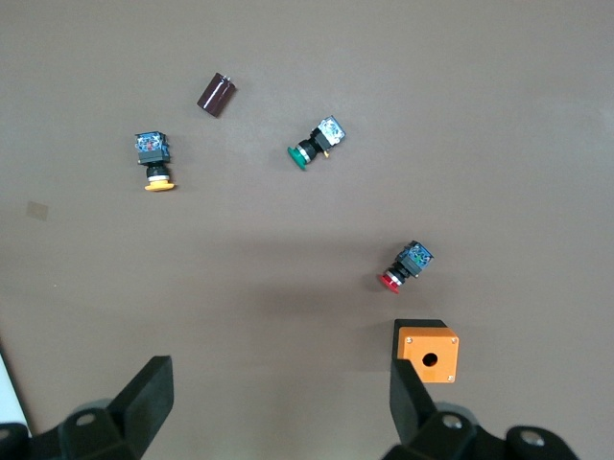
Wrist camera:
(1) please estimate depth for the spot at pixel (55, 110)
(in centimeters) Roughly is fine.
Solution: Approximately 52 centimeters.
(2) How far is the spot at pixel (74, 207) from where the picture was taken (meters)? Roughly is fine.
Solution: Approximately 0.54 meters.
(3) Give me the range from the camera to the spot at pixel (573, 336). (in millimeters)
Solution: Approximately 589 millimeters.
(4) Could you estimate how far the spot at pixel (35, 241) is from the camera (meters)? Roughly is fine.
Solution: Approximately 0.55 meters.
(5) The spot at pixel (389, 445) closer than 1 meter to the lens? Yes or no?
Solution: Yes.
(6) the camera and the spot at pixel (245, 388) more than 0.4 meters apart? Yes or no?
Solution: Yes.
